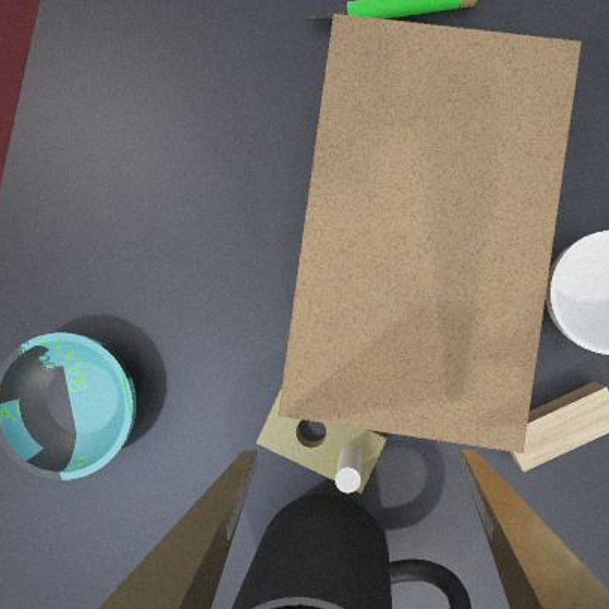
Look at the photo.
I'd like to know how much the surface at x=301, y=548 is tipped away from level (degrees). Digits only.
90
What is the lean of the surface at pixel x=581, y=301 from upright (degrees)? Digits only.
90
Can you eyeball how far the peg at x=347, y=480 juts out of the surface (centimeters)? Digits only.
3
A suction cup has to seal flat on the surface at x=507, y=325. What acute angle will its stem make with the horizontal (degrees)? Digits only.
90
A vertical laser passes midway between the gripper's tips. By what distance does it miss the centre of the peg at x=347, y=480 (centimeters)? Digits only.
3
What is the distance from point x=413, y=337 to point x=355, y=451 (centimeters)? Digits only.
9
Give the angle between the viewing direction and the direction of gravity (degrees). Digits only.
9
